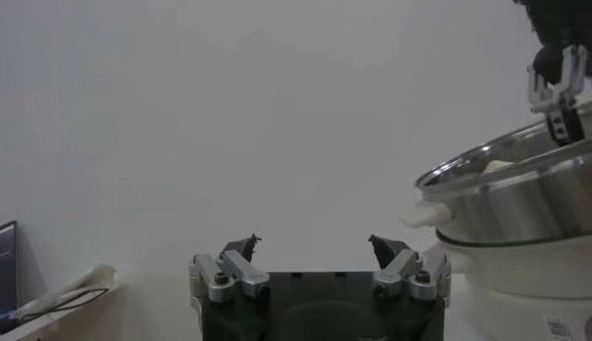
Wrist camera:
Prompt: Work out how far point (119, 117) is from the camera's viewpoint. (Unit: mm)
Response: 674

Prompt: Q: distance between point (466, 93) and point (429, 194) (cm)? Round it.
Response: 32

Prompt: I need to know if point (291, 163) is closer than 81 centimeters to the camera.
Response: Yes.

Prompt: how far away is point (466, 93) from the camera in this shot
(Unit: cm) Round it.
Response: 59

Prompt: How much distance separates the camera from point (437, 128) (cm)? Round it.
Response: 60

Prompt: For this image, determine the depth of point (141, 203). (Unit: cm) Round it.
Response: 68

